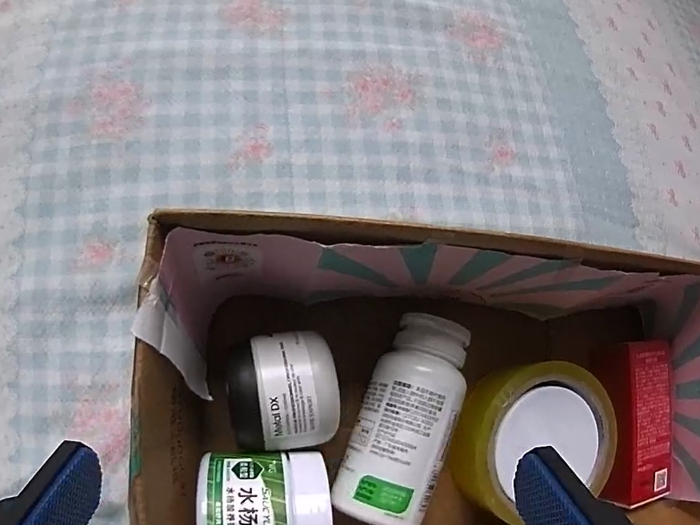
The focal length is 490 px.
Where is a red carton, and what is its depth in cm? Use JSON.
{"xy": [642, 419], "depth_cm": 24.2}
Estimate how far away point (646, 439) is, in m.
0.24
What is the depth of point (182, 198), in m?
0.27
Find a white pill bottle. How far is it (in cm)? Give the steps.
Pixel: (401, 426)
Edge pixels: (370, 524), (442, 318)
Size in pixels = sqrt((442 - 370)**2 + (524 - 318)**2) = 218 px
Physical size ~ 10.5 cm
Depth = focal length * physical size / size in pixels = 490 * 10.5 / 218 = 23.6 cm
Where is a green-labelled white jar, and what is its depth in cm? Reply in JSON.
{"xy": [265, 522], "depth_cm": 18.4}
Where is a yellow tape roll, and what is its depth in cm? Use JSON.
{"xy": [542, 435], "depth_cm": 23.3}
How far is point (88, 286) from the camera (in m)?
0.25
